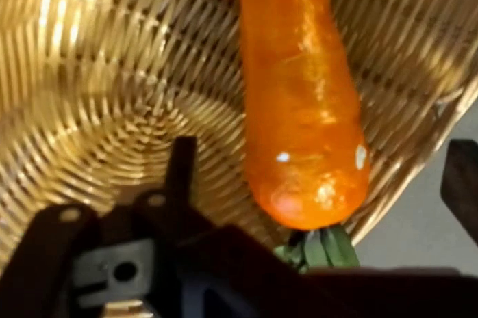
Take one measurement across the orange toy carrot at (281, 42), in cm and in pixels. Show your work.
Actual size: about 2.9 cm
Edges: (240, 48), (339, 36)
Size in pixels = sqrt((339 - 240)^2 + (48 - 36)^2) = 100 px
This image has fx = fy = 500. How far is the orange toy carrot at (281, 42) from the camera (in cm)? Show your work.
Depth = focal length * actual size / size in pixels = 500 * 2.9 / 100 = 14.5 cm
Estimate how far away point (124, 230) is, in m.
0.113
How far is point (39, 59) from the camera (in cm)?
14.9
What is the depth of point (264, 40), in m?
0.142
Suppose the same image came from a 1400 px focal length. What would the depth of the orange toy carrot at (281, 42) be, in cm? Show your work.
Depth = focal length * actual size / size in pixels = 1400 * 2.9 / 100 = 40.6 cm
